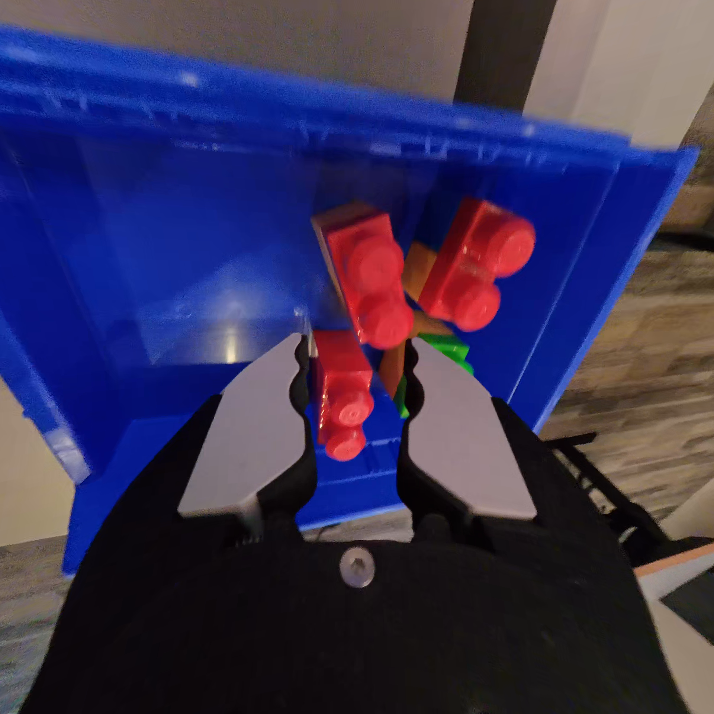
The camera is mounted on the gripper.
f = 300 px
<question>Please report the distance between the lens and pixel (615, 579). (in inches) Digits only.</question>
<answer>2.1</answer>
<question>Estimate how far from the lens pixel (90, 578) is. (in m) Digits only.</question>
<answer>0.052</answer>
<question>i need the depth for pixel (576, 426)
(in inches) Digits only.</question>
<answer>76.5</answer>
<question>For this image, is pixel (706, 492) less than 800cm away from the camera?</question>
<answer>yes</answer>
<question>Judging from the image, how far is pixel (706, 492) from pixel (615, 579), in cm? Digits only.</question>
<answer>544.7</answer>
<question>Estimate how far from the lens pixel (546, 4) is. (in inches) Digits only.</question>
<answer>6.3</answer>
